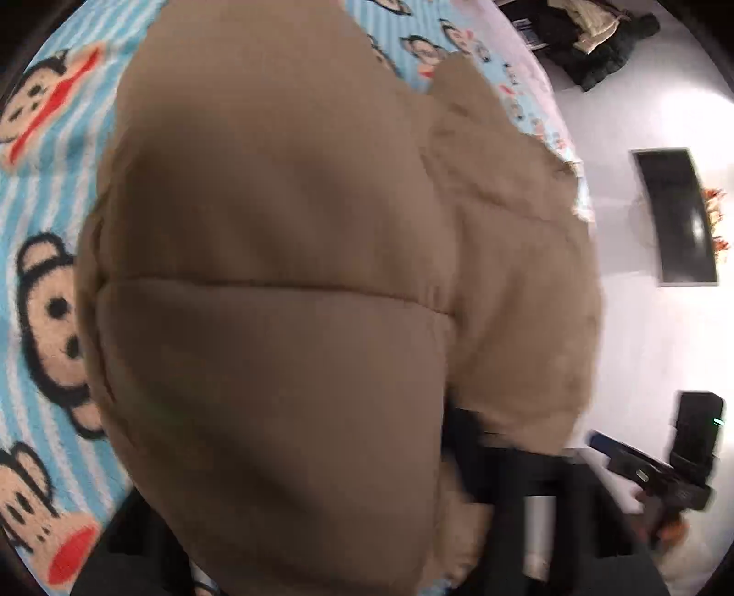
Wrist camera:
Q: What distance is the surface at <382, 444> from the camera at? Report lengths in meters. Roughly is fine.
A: Depth: 0.07 meters.
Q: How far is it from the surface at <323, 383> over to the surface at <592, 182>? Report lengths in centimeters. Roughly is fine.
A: Roughly 182 centimeters in a straight line.
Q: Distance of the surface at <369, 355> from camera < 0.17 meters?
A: yes
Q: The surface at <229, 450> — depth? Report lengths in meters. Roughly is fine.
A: 0.05 meters from the camera.
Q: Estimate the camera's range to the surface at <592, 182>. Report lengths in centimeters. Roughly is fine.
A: Around 111 centimeters.
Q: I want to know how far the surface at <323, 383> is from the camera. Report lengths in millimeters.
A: I'd estimate 61 millimeters.
